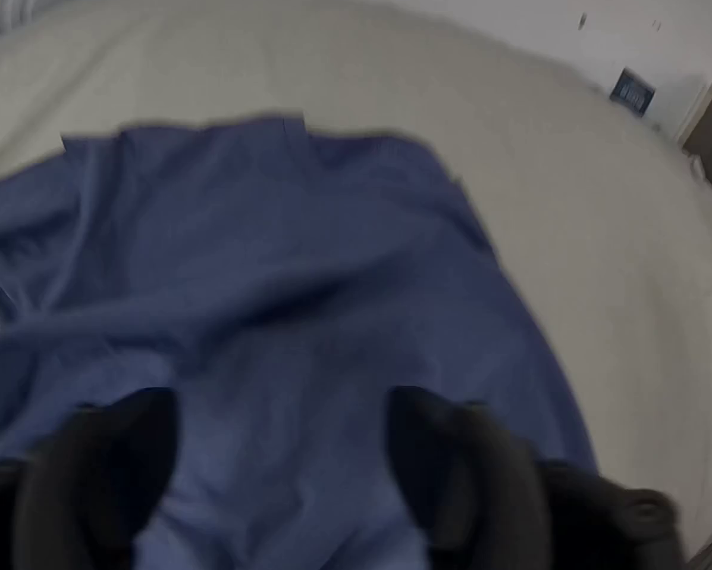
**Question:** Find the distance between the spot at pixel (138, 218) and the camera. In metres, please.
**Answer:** 0.191m.

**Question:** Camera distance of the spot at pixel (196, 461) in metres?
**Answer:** 0.141m.

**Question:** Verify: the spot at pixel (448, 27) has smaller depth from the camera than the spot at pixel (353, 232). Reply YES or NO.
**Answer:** NO.

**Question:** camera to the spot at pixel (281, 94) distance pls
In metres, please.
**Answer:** 0.303m.

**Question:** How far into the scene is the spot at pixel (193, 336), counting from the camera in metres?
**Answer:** 0.159m.

